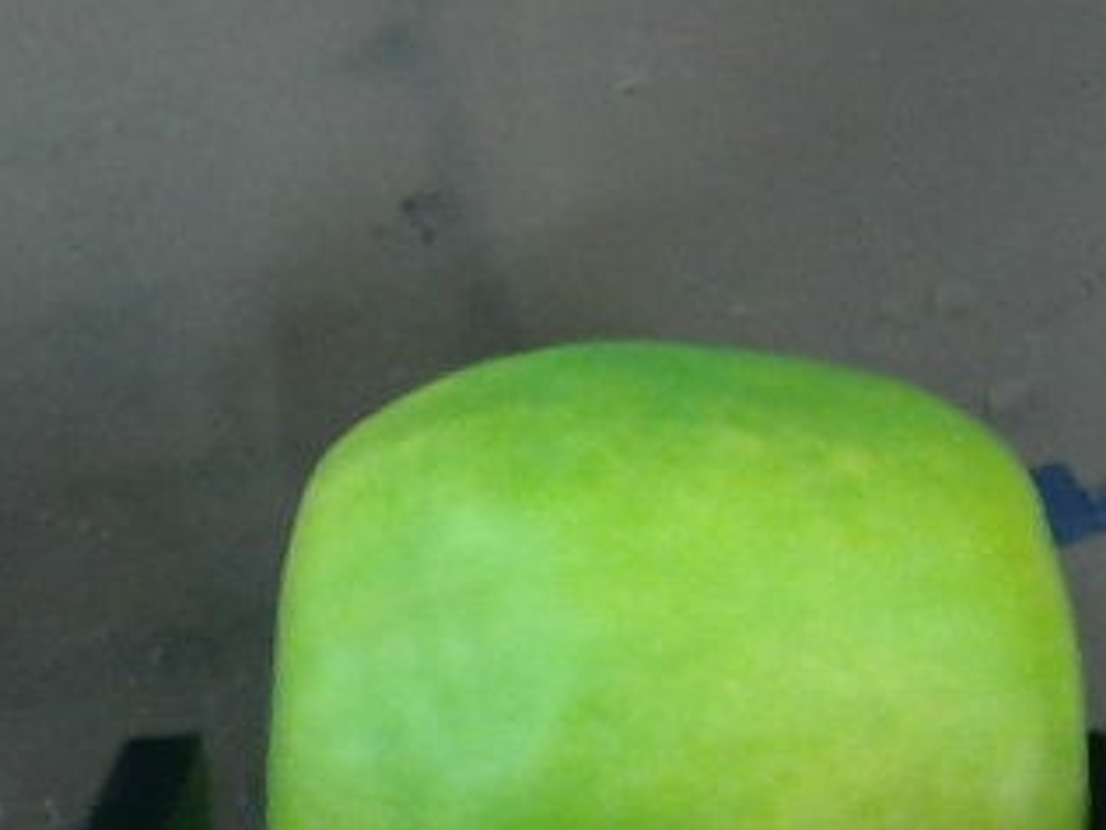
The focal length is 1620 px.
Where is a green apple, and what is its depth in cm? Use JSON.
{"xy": [684, 681], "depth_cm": 12.5}
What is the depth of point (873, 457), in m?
0.139
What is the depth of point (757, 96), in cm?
18.2
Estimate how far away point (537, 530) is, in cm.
13.0
